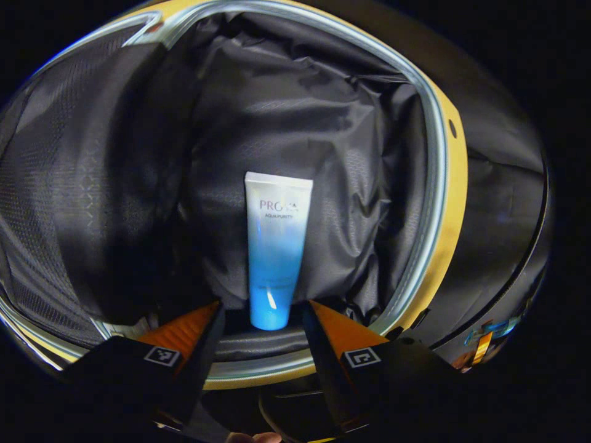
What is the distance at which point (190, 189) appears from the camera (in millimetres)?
118

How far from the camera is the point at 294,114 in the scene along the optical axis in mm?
129

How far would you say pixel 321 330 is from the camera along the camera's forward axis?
10.2cm

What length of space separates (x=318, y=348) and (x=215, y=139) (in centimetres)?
17.1

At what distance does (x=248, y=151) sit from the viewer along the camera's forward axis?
0.12 m

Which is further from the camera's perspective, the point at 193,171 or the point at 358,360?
the point at 193,171

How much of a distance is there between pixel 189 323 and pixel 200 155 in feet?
0.42

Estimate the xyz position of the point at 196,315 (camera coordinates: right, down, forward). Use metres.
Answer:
(-0.065, 0.074, 0.105)

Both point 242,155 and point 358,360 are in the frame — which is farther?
point 242,155

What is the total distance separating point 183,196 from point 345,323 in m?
0.15

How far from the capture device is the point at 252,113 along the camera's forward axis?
11.7cm

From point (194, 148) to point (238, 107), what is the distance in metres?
0.05

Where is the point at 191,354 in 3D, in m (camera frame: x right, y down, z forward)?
(-0.048, 0.075, 0.063)

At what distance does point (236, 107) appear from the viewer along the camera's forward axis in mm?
112

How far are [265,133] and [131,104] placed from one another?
4.09 inches

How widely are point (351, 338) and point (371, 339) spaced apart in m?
0.01

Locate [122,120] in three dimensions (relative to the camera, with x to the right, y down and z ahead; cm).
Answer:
(-11.0, -7.8, 7.1)

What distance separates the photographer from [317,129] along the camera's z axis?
0.456 feet

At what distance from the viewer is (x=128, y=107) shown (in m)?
0.07

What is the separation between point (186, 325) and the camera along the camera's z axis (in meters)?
0.09
